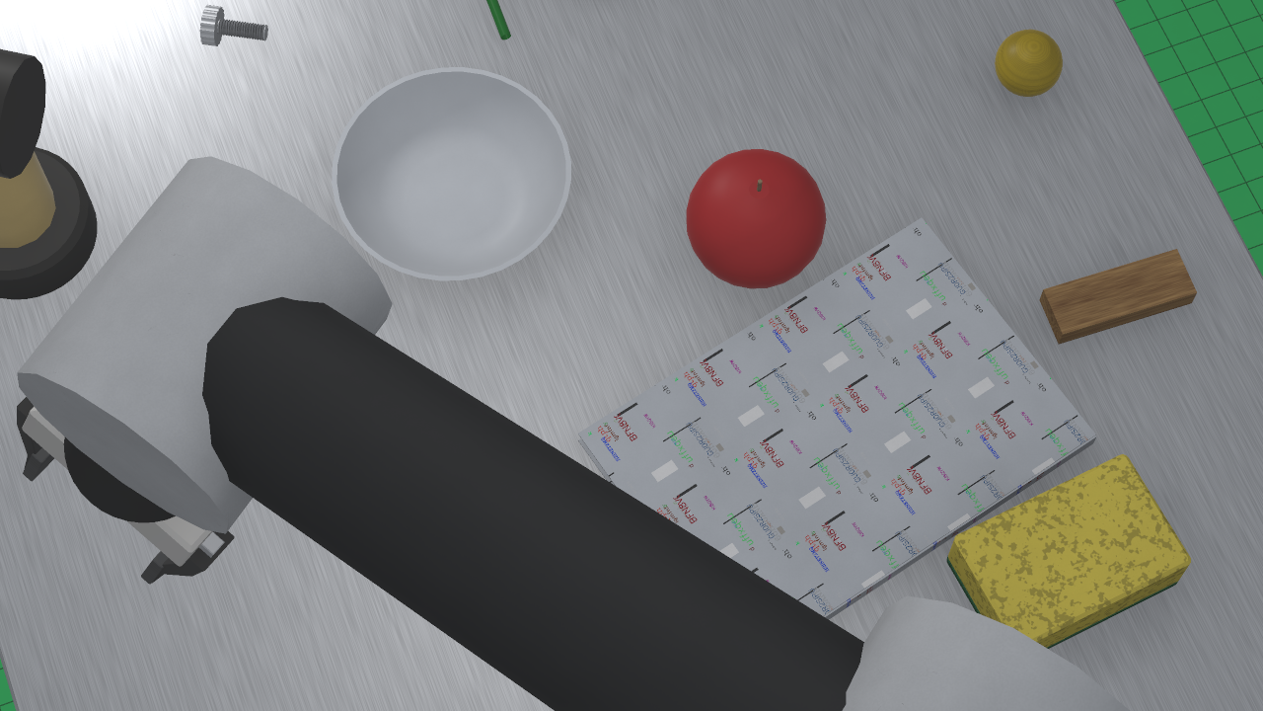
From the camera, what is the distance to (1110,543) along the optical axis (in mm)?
1344

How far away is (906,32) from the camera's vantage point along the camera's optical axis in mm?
1511

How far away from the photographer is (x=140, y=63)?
150.1 centimetres

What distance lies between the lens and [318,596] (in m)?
1.371

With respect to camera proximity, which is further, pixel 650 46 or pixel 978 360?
pixel 650 46

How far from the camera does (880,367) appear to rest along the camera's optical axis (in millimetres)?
1412

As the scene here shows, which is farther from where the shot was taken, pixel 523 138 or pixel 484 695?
pixel 523 138

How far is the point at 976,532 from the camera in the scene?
4.416 feet

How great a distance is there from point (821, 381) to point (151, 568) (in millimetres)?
395

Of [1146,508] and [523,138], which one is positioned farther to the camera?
[523,138]

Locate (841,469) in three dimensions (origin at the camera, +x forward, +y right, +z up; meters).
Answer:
(1.388, 0.117, -0.063)

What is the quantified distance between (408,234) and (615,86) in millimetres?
156

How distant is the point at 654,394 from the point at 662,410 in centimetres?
1.1

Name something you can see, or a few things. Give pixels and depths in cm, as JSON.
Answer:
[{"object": "book", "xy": [847, 427], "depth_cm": 139.8}, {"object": "ball", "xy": [1028, 62], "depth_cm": 146.1}]

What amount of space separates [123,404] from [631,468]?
46.4cm

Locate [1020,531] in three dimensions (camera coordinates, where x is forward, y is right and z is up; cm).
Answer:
(134.6, 21.0, -9.5)

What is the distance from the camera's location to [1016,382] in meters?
1.408

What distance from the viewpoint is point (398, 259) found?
1.428 m
